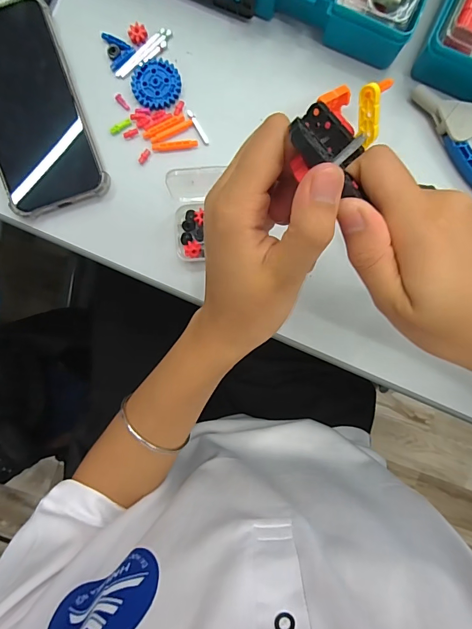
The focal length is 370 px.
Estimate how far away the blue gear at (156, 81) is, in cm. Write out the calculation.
Endpoints: (156, 58), (156, 110)
True span ≈ 4.3 cm
Apparent span = 110 - 58 = 52 px
Depth = focal length · true span / apparent span = 370 · 4.3 / 52 = 30.6 cm
